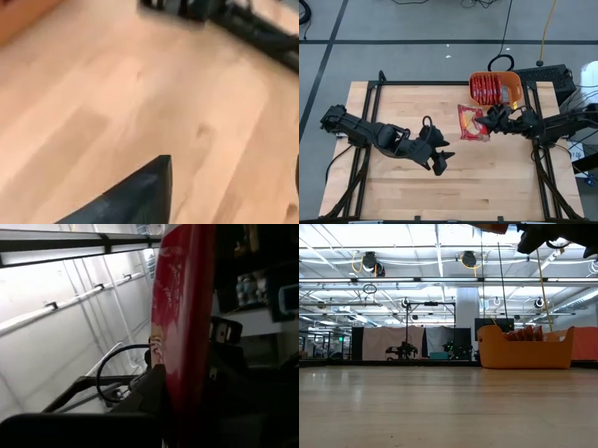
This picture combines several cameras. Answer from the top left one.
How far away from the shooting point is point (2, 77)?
460 mm

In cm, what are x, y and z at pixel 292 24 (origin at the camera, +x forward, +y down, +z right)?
(62.8, -18.6, 30.2)

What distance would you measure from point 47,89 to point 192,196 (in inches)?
9.64

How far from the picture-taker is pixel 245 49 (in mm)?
574

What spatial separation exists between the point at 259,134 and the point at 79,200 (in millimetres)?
280

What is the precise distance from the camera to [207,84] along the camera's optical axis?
1.692 feet

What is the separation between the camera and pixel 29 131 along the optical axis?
42.8 centimetres

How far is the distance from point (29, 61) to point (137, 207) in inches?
17.72

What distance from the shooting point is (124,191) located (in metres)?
0.077

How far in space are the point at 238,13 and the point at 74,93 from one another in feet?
1.122

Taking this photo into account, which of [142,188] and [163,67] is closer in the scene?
[142,188]

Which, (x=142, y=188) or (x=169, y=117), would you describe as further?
(x=169, y=117)

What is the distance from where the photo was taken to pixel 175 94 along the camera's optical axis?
0.494 meters

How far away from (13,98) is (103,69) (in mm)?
126

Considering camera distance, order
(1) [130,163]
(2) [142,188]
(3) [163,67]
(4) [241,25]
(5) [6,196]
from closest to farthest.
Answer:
1. (2) [142,188]
2. (5) [6,196]
3. (1) [130,163]
4. (3) [163,67]
5. (4) [241,25]

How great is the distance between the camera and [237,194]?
1.399 ft

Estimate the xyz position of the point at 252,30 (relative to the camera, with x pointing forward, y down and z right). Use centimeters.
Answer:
(57.1, -15.4, 19.4)

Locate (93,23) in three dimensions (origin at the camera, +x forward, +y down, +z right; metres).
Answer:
(0.537, -0.145, -0.087)

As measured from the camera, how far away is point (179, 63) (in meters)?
0.527

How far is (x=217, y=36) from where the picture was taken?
576mm

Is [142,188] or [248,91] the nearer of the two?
[142,188]

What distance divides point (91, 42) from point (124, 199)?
0.469 meters

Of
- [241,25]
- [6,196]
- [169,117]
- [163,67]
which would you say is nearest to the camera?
[6,196]
